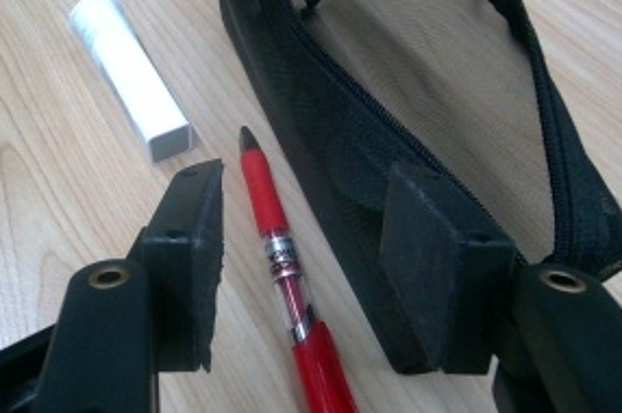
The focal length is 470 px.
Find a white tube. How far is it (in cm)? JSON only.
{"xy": [129, 77], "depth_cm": 20.4}
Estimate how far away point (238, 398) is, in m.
0.154
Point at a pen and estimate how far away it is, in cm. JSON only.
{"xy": [292, 279], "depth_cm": 17.1}
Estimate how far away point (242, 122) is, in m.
0.221
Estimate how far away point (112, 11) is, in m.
0.222
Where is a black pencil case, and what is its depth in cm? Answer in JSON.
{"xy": [405, 105], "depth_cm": 23.6}
